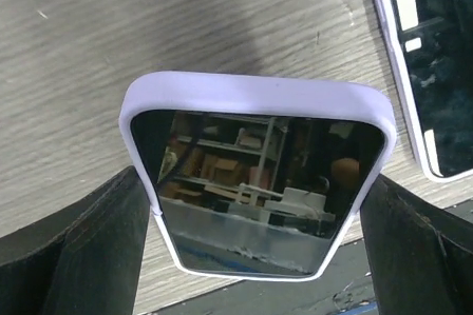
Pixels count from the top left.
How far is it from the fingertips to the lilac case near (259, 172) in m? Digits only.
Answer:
0.021
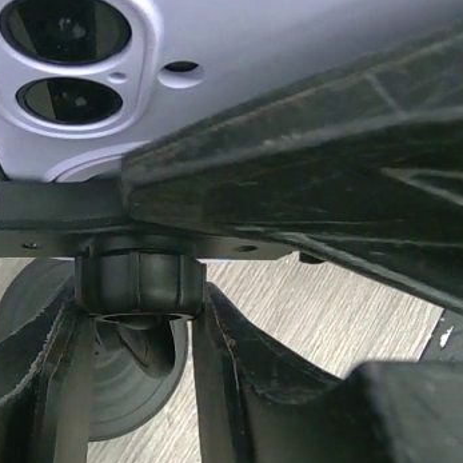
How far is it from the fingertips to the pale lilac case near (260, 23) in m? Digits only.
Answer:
0.097
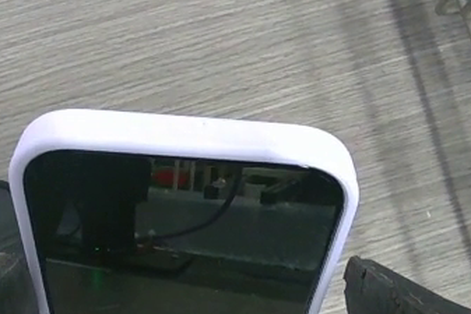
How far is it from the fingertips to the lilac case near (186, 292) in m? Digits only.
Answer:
0.010
